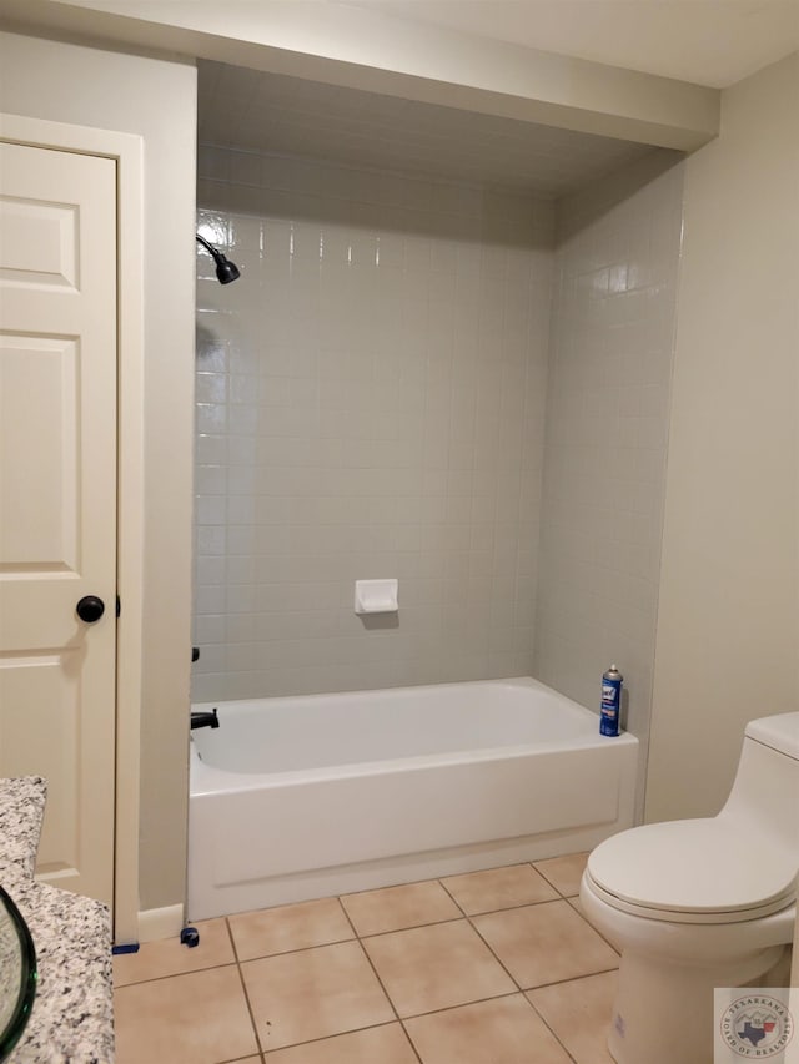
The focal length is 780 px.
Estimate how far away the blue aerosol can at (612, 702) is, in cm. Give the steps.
Edges: (612, 665), (609, 737)
Real span ≈ 25.5 cm
Span in pixels = √((612 - 609)² + (737 - 665)²) = 72 px
Depth = focal length · real span / span in pixels = 780 · 25.5 / 72 = 276.2 cm
